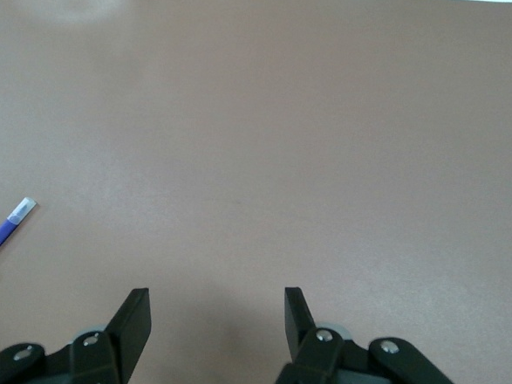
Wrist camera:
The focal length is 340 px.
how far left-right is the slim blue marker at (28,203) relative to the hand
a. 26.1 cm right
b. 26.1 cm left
b

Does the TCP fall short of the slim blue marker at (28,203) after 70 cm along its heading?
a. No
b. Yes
a

